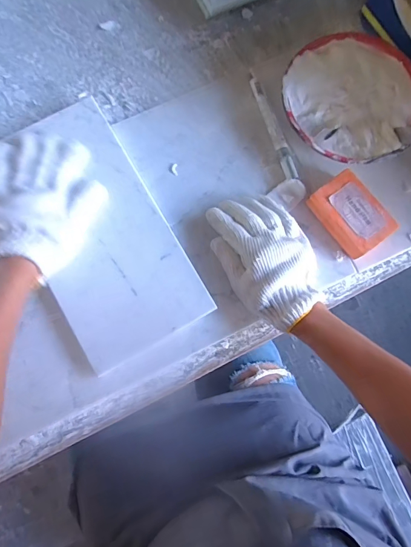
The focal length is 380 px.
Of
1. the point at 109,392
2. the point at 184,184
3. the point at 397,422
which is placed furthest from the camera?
the point at 184,184

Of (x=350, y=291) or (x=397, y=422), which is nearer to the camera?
(x=397, y=422)

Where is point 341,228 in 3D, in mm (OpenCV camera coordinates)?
(158, -53, 443)

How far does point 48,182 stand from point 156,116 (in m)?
0.17

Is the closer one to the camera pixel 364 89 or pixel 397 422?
pixel 397 422

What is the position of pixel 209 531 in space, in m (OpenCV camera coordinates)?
(0.004, 0.264, 0.385)

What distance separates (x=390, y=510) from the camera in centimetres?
59.6

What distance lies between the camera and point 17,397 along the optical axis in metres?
0.42

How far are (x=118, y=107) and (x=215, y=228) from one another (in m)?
0.22

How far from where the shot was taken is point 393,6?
18.48 inches

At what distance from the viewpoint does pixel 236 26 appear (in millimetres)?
531

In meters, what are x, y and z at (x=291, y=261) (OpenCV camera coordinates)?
(0.092, -0.013, 0.405)

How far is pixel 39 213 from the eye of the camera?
398 mm

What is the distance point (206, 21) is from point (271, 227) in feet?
1.09

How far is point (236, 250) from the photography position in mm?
432

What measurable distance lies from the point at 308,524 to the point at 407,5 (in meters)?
0.58

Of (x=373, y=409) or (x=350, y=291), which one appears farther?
(x=350, y=291)

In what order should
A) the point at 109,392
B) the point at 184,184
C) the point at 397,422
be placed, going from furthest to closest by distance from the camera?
1. the point at 184,184
2. the point at 109,392
3. the point at 397,422

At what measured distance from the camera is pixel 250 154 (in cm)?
48.5

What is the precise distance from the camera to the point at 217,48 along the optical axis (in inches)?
20.49

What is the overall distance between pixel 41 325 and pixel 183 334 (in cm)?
16.6

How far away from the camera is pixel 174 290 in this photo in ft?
1.42

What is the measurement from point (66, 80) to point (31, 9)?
124mm
